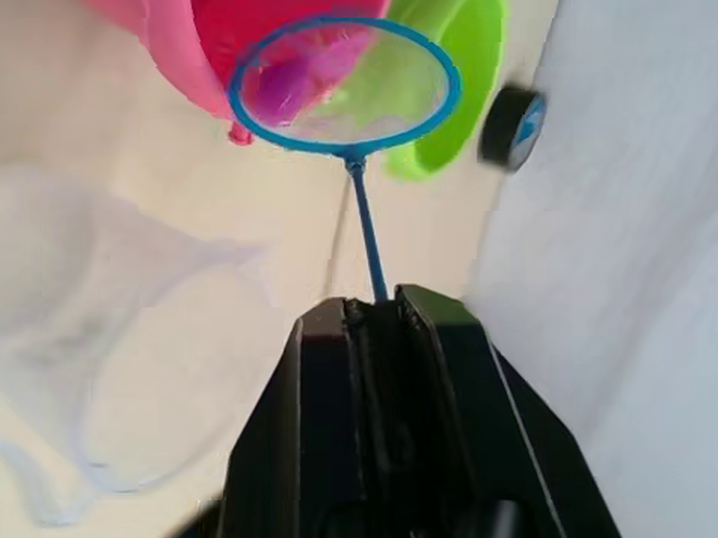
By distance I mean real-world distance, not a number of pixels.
distance from the point at (344, 0) to the point at (715, 83) is roughly 588 millimeters
The image puts the point at (344, 0) at a depth of 210 millimeters.
Comparing the point at (122, 148) and the point at (546, 48), the smaller distance from the camera belongs to the point at (122, 148).
The distance from the camera to the point at (715, 83) comes out to 643 millimeters.
The estimated depth of the point at (312, 369) from the camera is 67 millimeters.
Between the point at (122, 148) and the point at (312, 369), the distance is 227 millimeters.
The estimated depth of the point at (420, 529) from the camera is 64 millimeters.
distance from the point at (420, 529) to the point at (635, 342) is roughly 794 millimeters
